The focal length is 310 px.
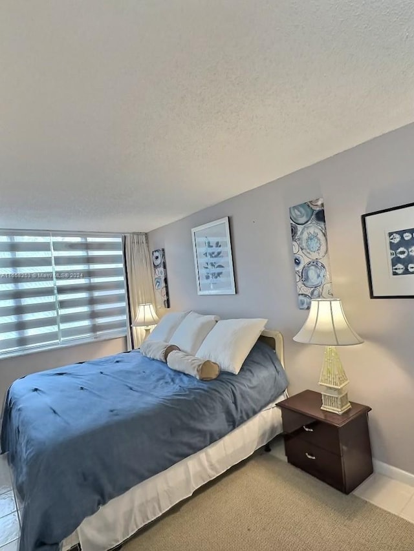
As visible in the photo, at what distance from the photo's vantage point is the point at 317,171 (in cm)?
243

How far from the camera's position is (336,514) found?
1.82m

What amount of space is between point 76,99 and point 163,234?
3.06 m

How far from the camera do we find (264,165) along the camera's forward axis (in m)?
2.40

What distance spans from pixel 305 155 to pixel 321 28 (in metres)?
1.20

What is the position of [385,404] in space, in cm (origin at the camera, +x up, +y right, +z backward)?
(-89, 123, -212)

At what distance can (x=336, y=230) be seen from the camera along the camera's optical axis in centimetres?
233

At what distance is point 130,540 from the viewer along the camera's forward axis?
1.77 metres

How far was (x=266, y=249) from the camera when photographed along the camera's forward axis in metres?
2.89

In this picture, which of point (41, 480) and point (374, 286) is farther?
point (374, 286)

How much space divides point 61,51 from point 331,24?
0.97m

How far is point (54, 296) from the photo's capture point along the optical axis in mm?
4074

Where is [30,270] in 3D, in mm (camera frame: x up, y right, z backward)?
(58, -2241, -3938)

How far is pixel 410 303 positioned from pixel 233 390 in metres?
1.33

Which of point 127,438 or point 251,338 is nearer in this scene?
point 127,438

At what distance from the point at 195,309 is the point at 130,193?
169 centimetres

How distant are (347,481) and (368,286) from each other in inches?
50.1

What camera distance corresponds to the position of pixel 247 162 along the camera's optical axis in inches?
90.8

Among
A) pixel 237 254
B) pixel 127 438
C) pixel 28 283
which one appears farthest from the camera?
pixel 28 283

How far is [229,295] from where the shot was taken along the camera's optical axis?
11.0 ft

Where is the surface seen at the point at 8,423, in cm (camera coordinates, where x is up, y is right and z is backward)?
(-123, -165, -256)

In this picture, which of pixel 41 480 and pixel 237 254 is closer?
pixel 41 480

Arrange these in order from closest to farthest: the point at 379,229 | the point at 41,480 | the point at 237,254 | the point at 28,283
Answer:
the point at 41,480
the point at 379,229
the point at 237,254
the point at 28,283
